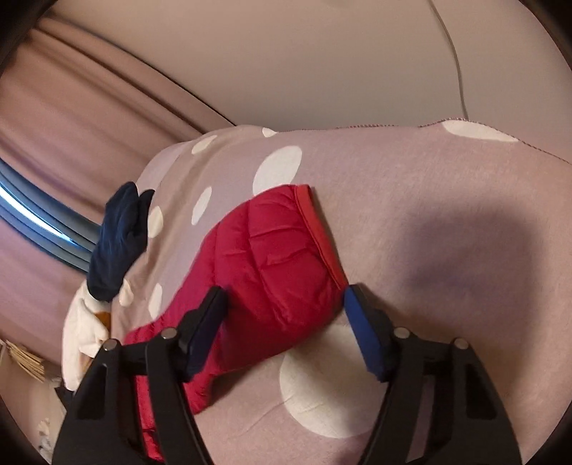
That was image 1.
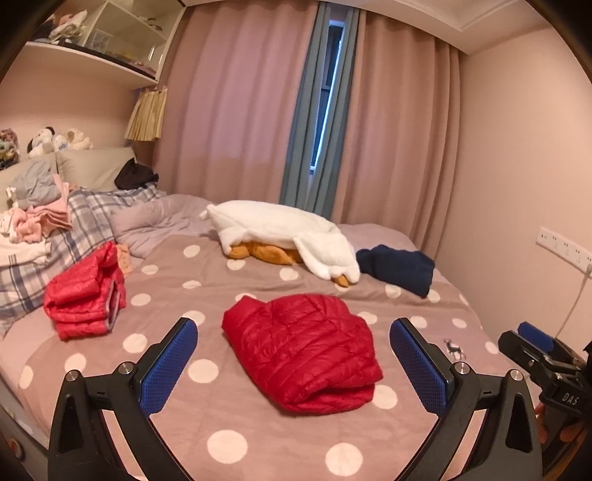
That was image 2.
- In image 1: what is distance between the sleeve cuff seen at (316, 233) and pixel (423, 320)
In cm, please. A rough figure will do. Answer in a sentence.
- From the sleeve cuff seen at (316, 233) to pixel (423, 320) it is 8 centimeters.
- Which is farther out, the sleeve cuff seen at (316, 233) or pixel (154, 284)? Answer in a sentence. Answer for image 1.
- Measured from the camera, the farther of the sleeve cuff seen at (316, 233) and pixel (154, 284) is pixel (154, 284).
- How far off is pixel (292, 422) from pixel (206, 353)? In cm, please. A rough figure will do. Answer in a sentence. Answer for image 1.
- The vector from pixel (206, 353) to pixel (292, 422) has a length of 8 centimeters.
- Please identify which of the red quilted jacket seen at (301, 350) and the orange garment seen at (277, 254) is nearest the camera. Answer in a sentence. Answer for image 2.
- In the depth comparison of the red quilted jacket seen at (301, 350) and the orange garment seen at (277, 254), the closer one is the red quilted jacket.
